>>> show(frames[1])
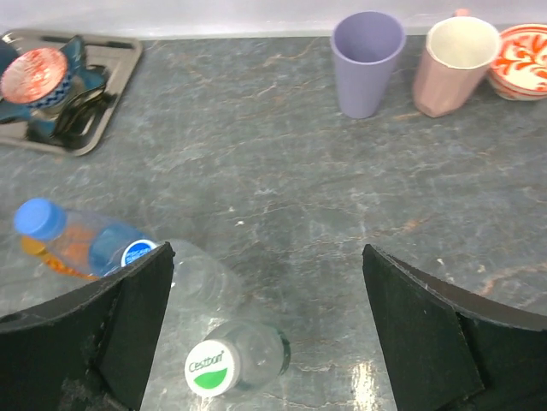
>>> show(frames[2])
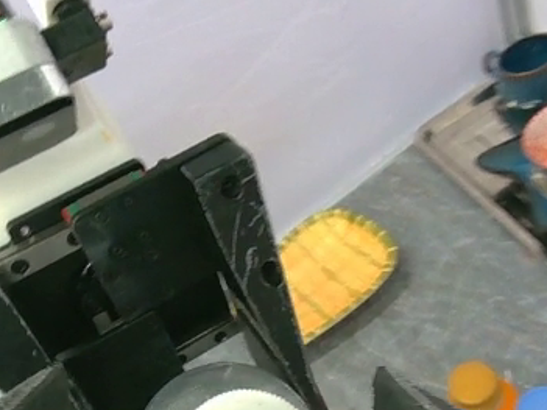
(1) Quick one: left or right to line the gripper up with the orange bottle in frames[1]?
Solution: left
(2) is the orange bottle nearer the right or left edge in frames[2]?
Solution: right
